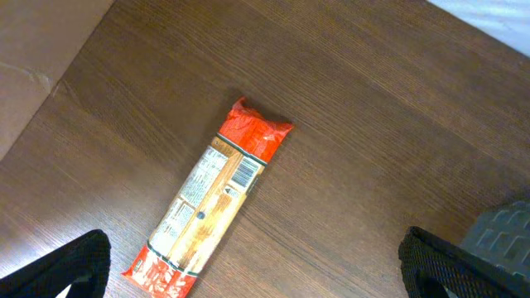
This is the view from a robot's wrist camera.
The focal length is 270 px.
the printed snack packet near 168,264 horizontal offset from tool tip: left: 13.0 centimetres
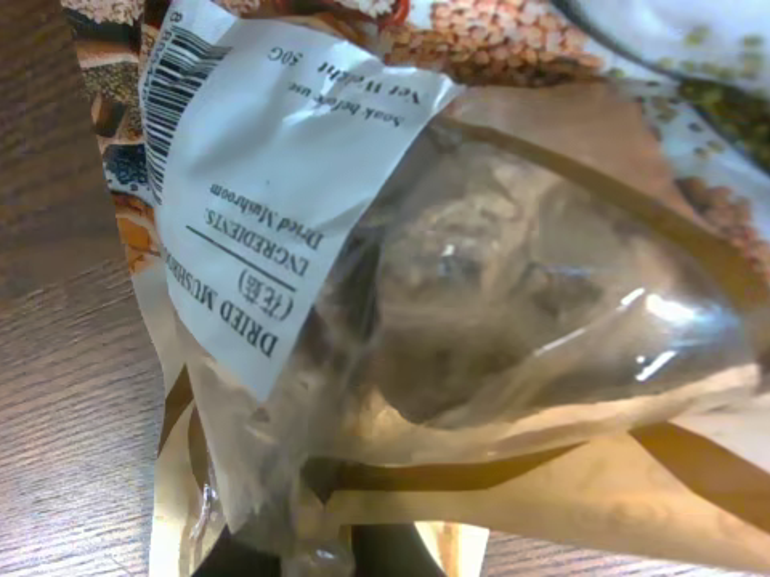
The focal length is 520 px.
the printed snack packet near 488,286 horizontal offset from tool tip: right: 2.4 centimetres
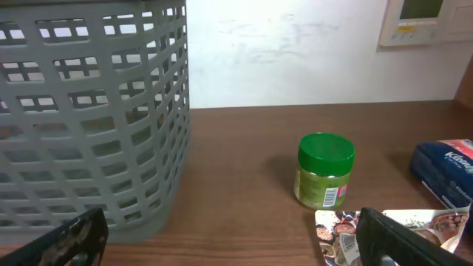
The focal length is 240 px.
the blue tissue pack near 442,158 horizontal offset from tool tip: right: 27.2 centimetres
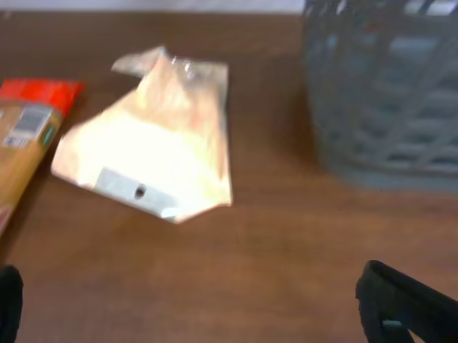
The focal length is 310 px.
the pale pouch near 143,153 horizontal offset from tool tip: left: 4.7 centimetres
